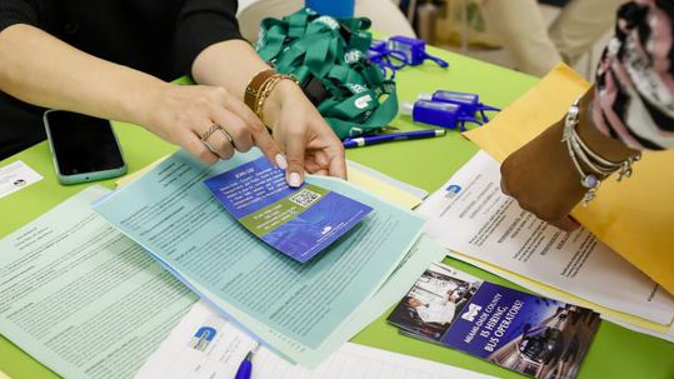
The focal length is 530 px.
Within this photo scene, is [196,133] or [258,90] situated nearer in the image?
[196,133]

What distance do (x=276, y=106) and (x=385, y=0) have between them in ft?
3.68

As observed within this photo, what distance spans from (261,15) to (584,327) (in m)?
1.41

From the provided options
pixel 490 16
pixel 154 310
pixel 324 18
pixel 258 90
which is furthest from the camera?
pixel 490 16

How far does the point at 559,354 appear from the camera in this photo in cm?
55

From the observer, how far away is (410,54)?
1.11 metres

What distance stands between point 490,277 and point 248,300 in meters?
0.29

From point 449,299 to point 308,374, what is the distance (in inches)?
7.2

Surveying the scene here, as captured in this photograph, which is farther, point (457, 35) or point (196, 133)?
point (457, 35)

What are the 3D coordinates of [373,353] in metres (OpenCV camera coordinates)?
(0.04, 0.17, 0.55)

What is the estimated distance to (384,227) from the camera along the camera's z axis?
0.68 metres

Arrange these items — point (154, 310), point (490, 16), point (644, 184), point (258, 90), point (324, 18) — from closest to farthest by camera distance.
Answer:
point (154, 310)
point (644, 184)
point (258, 90)
point (324, 18)
point (490, 16)

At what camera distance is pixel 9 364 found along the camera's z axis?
526 millimetres

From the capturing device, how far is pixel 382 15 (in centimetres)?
172

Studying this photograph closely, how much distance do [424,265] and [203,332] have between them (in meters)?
0.26

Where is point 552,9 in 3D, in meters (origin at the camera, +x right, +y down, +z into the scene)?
(1.29, -1.08, 3.19)

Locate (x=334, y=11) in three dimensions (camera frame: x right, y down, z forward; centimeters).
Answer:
(-1, -42, 125)

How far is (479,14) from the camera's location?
273 cm

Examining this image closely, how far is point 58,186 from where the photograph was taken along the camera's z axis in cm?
76

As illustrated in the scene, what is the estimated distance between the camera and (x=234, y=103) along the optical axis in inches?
28.8

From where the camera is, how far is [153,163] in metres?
0.81

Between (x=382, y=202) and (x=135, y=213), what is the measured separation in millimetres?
309

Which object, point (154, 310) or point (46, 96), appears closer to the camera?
point (154, 310)
